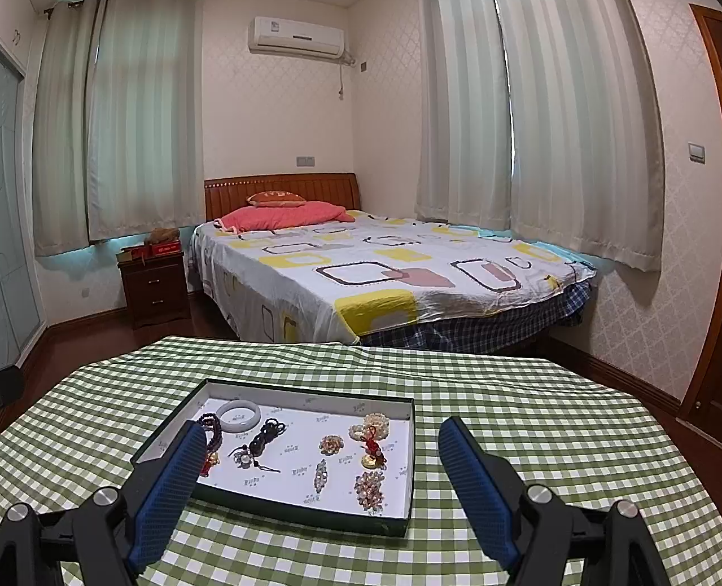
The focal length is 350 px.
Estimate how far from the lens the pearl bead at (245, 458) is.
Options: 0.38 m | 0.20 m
0.38 m

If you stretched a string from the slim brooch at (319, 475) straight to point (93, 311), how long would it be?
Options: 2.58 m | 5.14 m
2.58 m

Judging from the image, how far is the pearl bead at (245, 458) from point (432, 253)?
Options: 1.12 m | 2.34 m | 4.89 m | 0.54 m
1.12 m

